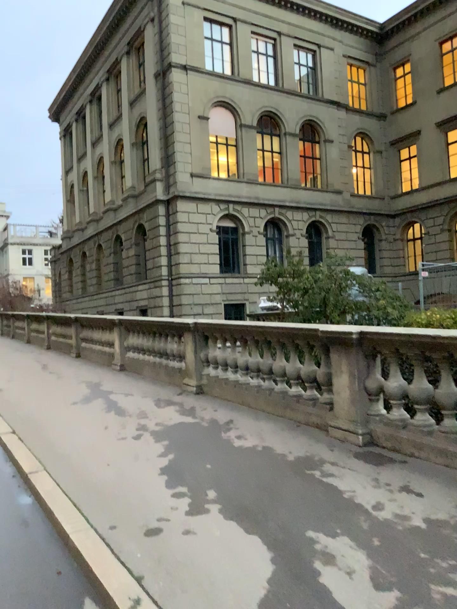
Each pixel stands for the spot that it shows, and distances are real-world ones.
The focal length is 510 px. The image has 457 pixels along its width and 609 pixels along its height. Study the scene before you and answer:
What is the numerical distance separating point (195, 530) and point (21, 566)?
3.32 ft

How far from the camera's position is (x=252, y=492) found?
3.62 metres

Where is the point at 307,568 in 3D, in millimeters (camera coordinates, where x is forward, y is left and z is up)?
(2627, -412, -1402)

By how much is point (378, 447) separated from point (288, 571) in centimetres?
206

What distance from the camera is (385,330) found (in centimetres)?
441

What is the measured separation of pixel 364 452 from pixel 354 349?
919 mm

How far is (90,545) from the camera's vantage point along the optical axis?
2.99m

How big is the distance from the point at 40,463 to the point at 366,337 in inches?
124

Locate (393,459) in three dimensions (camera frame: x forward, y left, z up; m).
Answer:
(4.14, -1.35, -1.32)

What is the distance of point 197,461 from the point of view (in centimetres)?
430

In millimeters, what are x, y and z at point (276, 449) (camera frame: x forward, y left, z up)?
(4523, -433, -1354)

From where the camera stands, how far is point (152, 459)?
442 cm

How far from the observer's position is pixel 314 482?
12.3ft

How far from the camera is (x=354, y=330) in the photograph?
4.64 m

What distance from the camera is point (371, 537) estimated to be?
2902 millimetres

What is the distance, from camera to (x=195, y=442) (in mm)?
4816
